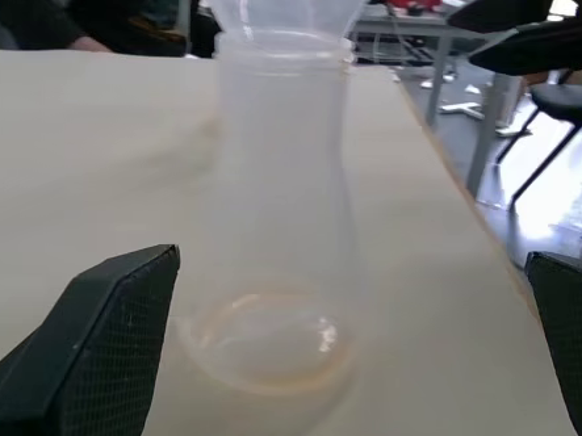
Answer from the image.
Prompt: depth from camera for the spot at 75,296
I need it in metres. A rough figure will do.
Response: The depth is 0.07 metres.

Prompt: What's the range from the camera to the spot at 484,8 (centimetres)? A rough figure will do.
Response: 34 centimetres.

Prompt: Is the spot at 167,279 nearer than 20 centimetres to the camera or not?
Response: Yes

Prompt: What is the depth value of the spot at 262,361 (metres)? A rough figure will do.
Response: Close to 0.21 metres.

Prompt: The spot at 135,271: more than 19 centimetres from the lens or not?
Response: No

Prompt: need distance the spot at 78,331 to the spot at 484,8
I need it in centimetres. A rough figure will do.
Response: It comes to 35 centimetres.

